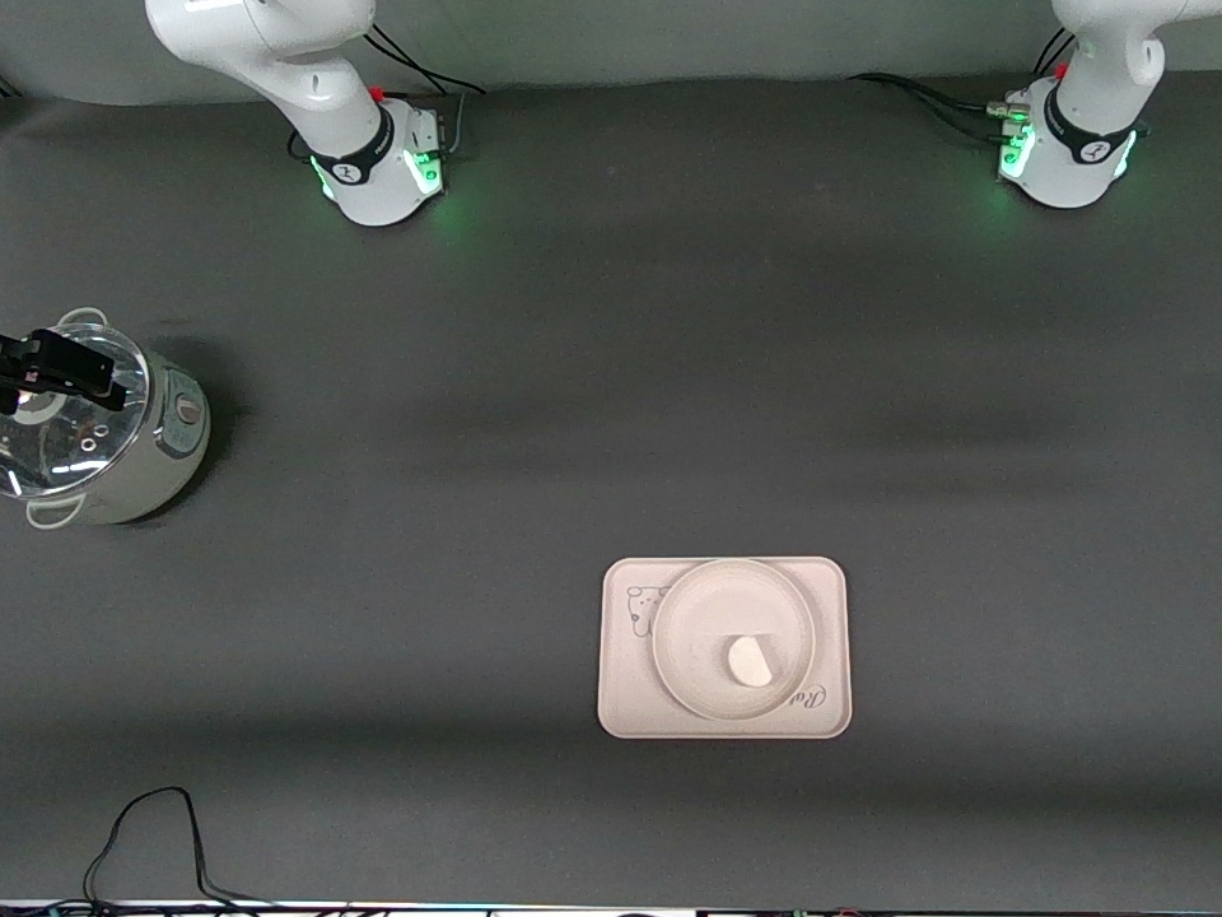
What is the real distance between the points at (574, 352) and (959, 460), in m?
0.55
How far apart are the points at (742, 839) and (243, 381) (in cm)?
91.9
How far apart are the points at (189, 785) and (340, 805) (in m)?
0.19
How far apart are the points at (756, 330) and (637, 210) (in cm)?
26.7
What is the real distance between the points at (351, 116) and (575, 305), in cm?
37.8
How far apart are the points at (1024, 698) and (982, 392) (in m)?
0.40
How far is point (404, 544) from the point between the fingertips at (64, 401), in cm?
46.2
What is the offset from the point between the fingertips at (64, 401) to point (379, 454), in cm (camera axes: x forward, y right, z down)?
45.9, 7.9, 4.0
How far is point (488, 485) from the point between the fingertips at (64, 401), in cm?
50.4
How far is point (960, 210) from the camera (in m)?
1.24
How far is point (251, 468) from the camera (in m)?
1.14
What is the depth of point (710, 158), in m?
1.27
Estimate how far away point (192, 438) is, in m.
1.10
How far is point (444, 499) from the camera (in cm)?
110.9
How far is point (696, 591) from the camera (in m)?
1.05
